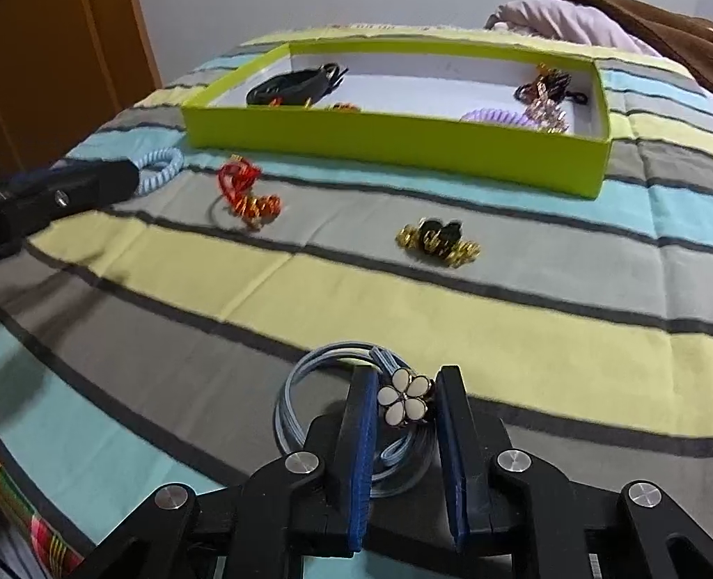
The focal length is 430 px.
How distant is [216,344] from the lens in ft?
0.53

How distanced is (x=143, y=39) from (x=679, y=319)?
1184mm

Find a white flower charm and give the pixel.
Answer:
[406, 397]

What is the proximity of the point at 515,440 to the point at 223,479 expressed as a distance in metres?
0.09

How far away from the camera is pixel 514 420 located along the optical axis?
0.408ft

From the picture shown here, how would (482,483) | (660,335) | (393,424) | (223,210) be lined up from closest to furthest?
(482,483)
(393,424)
(660,335)
(223,210)

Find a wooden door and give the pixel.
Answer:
[21, 14]

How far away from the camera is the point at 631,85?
28.8 cm

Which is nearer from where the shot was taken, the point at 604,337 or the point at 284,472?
the point at 284,472

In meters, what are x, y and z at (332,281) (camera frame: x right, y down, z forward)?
(-0.010, -0.003, 0.178)

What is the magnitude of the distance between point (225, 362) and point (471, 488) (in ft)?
0.36

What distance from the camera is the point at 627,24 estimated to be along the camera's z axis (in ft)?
1.56

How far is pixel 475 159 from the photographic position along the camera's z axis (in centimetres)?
20.7

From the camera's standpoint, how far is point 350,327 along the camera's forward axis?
0.16 meters

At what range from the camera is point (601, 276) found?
15.8 centimetres

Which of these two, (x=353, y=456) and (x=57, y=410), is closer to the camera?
(x=353, y=456)

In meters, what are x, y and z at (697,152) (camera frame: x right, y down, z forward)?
(0.223, -0.090, 0.206)

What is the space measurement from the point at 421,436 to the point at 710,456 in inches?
3.87

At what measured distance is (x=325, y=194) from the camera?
222mm
